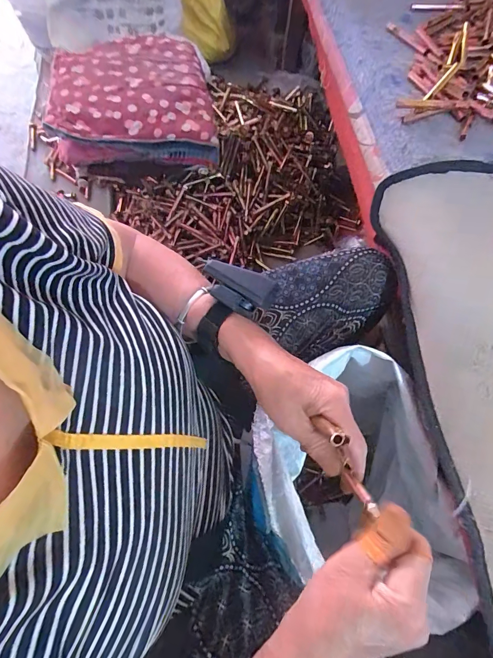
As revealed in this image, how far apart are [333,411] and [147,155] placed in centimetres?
69.7

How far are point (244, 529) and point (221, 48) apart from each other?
1.611 m

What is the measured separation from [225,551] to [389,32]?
0.789m

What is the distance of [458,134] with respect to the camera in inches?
18.30

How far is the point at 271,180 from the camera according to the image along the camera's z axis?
87.5cm

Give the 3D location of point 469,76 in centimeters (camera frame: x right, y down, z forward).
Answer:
(31.8, -36.0, 50.7)

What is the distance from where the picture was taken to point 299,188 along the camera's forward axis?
0.895m

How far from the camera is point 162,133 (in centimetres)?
71.4

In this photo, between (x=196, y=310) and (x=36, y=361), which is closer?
(x=36, y=361)

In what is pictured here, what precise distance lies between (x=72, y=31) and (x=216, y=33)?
1.499ft

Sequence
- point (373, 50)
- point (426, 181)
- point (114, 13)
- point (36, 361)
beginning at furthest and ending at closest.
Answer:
point (114, 13), point (373, 50), point (426, 181), point (36, 361)

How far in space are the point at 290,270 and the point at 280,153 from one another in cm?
56.0

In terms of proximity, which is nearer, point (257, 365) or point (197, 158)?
point (257, 365)

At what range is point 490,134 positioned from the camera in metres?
0.470

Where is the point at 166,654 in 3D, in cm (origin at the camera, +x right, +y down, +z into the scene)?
(-7.1, 28.9, 31.6)

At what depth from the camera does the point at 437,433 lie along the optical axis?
14.46 inches

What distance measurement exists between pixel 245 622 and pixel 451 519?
26.4 cm

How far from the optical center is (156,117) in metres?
0.719

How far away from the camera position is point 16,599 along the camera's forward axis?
175mm

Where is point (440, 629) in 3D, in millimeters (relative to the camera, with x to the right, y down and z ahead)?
(204, 315, 373)

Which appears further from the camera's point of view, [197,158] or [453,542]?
[197,158]

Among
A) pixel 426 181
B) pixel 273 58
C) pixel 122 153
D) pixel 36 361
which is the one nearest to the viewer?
pixel 36 361

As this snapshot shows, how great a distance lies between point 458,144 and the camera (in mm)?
458
